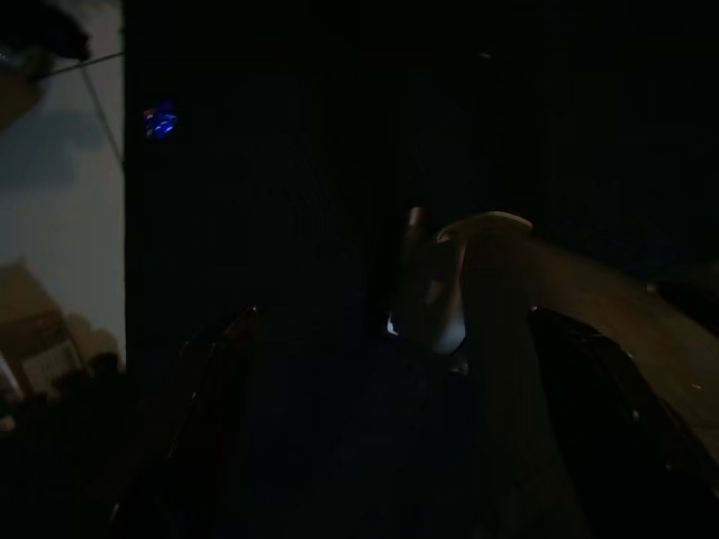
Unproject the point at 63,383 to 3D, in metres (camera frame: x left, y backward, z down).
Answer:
(0.300, -0.454, 0.116)

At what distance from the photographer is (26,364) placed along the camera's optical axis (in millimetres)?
439

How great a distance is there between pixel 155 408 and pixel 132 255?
527 mm

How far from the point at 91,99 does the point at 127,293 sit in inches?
8.72

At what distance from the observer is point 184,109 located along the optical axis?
0.536 m

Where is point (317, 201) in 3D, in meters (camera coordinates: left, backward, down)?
(0.052, -0.570, -0.086)

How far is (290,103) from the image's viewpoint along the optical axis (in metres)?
0.559

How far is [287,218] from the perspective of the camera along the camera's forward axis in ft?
1.837

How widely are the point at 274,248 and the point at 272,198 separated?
6.2cm

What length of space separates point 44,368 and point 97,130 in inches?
10.18

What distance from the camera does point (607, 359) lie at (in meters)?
0.082

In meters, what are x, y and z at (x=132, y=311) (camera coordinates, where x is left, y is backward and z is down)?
(0.274, -0.542, 0.050)

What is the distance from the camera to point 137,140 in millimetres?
528

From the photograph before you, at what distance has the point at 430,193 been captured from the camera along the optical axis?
0.603 metres

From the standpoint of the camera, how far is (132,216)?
21.06 inches

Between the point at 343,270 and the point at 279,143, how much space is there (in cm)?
17.6

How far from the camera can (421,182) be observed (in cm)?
60.4

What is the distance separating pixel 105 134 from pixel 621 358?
556 mm
